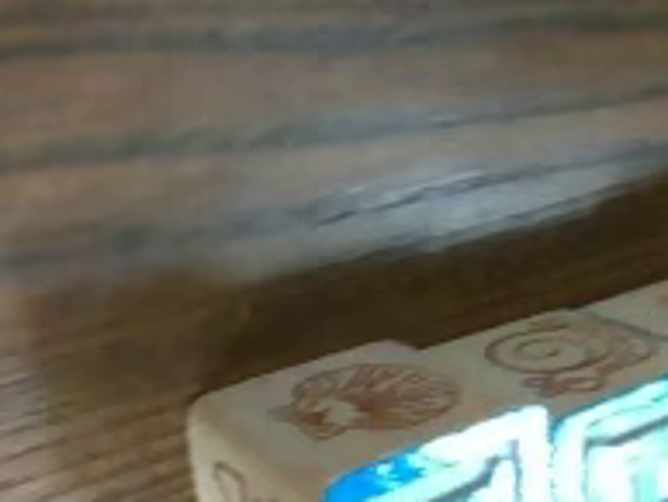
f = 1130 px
I wonder if the surface at (5, 88) is further away from the camera than the surface at (465, 341).
Options: No | Yes
No

Distance, the surface at (465, 341) to the surface at (261, 337)?
Options: 17 mm | 28 mm | 6 mm | 10 mm
28 mm

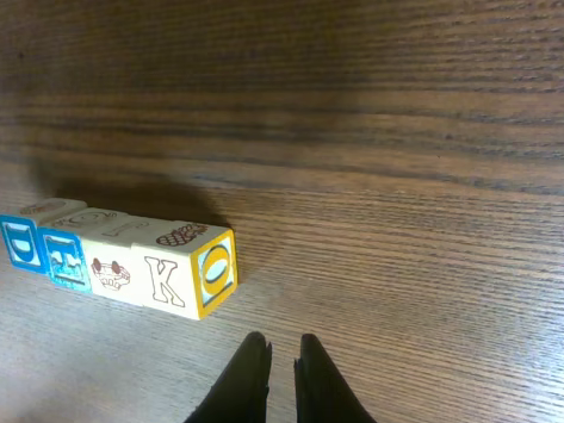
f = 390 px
I wonder if the surface at (555, 252) is further away from the camera than the surface at (255, 35).
Options: No | Yes
No

Distance, the surface at (144, 118) to the surface at (240, 144)?
Options: 158 mm | 89 mm | 50 mm
50 mm

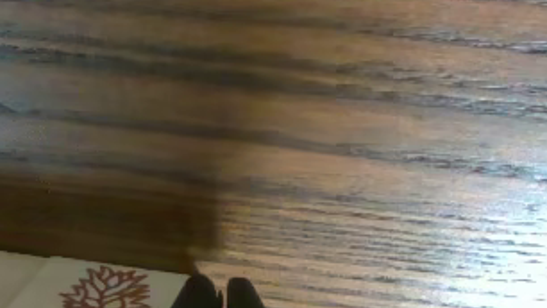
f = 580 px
Distance, the surface at (25, 110) to the surface at (226, 43)?
Options: 166 mm | 41 mm | 82 mm | 336 mm
41 mm

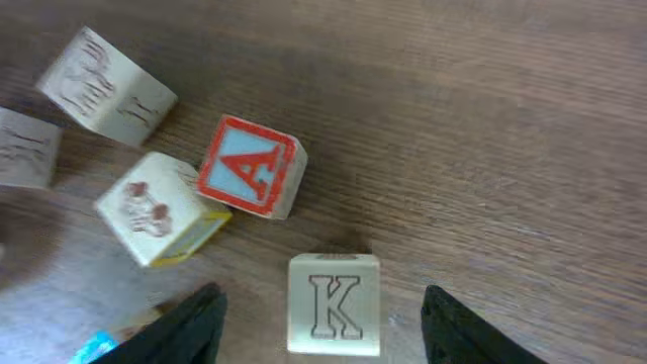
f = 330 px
Distance, the surface at (534, 309) to the surface at (104, 276)?
Options: 192 mm | 100 mm
192 mm

